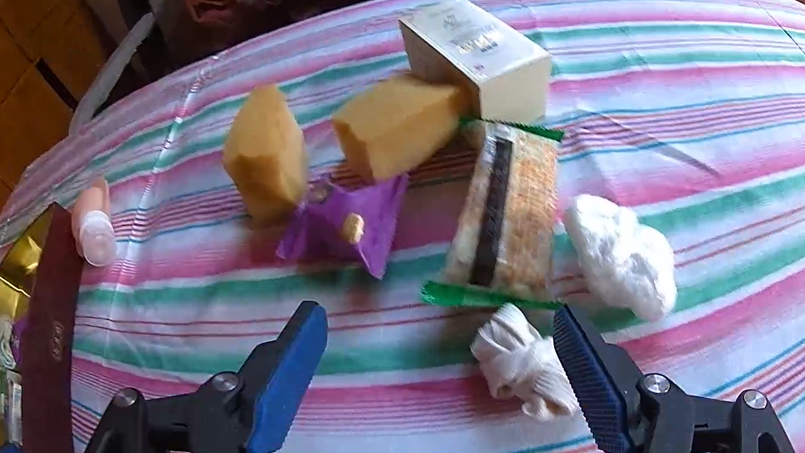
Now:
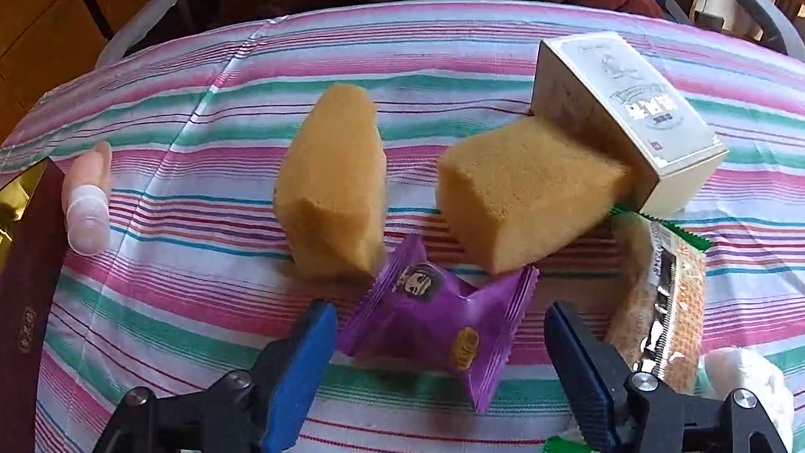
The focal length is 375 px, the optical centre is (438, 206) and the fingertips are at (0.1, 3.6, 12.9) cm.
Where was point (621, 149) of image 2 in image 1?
[458, 78]
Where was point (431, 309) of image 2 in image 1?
[327, 206]
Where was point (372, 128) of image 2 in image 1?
[282, 108]
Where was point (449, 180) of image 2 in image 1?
[341, 131]
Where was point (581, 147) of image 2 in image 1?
[427, 85]
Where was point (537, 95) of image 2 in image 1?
[410, 60]
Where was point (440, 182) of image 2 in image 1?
[338, 136]
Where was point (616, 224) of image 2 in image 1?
[465, 132]
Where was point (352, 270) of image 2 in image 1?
[284, 205]
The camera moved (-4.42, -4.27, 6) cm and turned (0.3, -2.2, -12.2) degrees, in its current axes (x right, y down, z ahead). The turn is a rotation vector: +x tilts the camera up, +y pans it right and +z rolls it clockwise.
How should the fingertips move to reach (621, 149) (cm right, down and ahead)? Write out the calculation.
Same point in image 1: (458, 78)
Lens distortion: too large to triangulate
Depth ≈ 14.3 cm
Right of the camera ≈ 7.7 cm
Down from the camera ≈ -2.4 cm
From the fingertips = (right, down, depth) − fingertips = (7.7, -2.4, 14.3) − (0.1, 3.6, 12.9) = (7.6, -6.0, 1.4) cm
Between the fingers? no
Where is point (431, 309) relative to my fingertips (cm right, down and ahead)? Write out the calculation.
Same point in image 1: (327, 206)
Lens distortion: small
With the camera's turn undone = (327, 206) rotated by (-0.3, 2.2, 12.2) degrees = (345, 186)
Parallax in y = 186 − 309 = -123 px
Pixels from centre = 186 − 206 = -20 px
Depth = (focal length × move down − pixels from centre × move ahead) / parallax = (375 × (-4.27) − (-20) × 6) / (-123) = (-1601.25 − (-120)) / (-123) = -1481.25 / (-123) = 12.0 cm
Right of the camera = (x − centre x) × depth / focal length = (431 − 438) × 12.0 / 375 = -0.2 cm
Down from the camera = (y − centre y) × depth / focal length = (309 − 206) × 12.0 / 375 = 3.3 cm
From the fingertips = (right, down, depth) − fingertips = (-0.2, 3.3, 12.0) − (0.1, 3.6, 12.9) = (-0.3, -0.3, -0.9) cm
Between the fingers? yes
